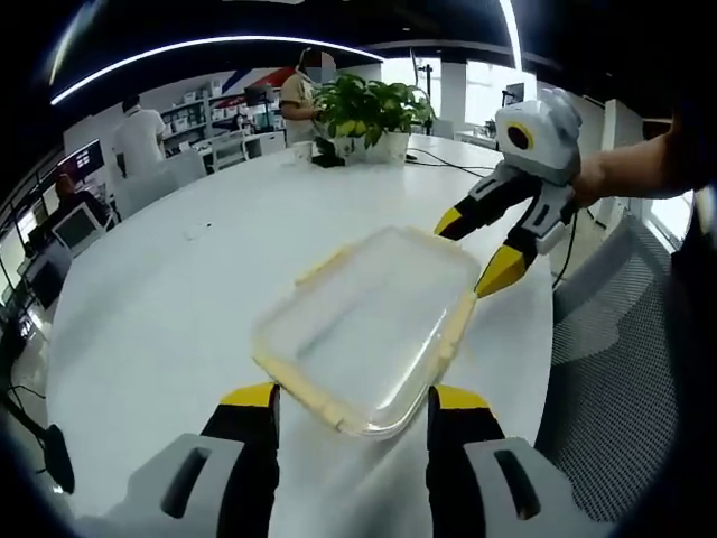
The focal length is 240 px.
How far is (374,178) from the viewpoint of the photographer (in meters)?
0.58

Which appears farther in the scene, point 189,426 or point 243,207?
point 243,207

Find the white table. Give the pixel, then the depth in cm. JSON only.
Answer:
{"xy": [168, 293], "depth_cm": 25.7}

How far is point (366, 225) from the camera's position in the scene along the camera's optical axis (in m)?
0.37

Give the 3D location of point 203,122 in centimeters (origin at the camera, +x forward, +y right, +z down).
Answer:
(365.4, -339.9, -347.2)

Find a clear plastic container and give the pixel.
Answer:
[370, 324]

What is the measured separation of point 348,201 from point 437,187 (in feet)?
0.78

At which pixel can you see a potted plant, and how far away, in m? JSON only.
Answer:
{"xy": [370, 112], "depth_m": 0.589}

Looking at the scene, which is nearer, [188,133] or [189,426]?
[189,426]

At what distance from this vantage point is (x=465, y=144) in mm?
1382

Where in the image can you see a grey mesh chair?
(627, 336)

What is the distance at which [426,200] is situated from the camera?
18.35 inches

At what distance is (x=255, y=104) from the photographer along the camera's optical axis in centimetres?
304.5

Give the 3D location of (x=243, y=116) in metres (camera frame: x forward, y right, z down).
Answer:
(3.765, -2.356, -3.424)

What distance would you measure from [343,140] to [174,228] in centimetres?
60.4

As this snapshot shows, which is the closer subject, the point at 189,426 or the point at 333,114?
the point at 189,426

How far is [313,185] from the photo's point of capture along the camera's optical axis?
544 mm

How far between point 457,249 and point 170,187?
1.07 m

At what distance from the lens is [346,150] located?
74.3cm

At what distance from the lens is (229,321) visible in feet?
0.74

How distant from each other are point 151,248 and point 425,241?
52.1 cm
